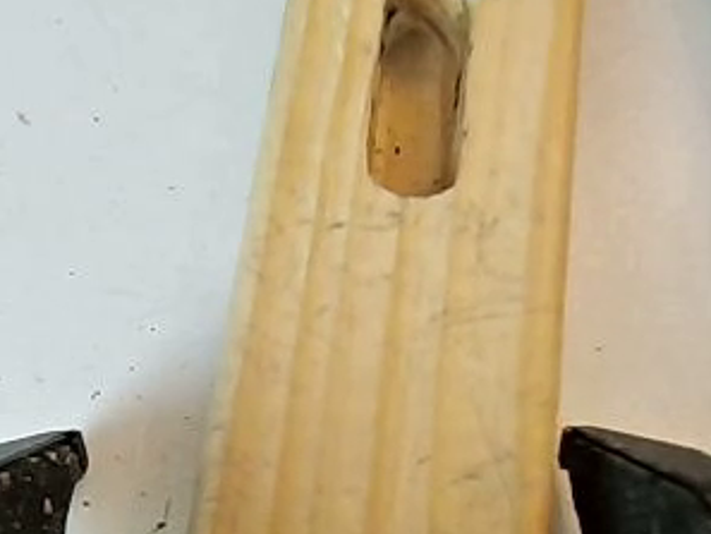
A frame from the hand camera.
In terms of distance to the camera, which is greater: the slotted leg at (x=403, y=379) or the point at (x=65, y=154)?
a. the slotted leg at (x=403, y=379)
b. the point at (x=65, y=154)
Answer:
b
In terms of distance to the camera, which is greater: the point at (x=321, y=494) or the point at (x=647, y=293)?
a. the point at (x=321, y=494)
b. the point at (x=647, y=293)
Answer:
b
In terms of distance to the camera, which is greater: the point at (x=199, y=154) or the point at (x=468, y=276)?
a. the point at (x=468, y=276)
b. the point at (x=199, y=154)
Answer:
b
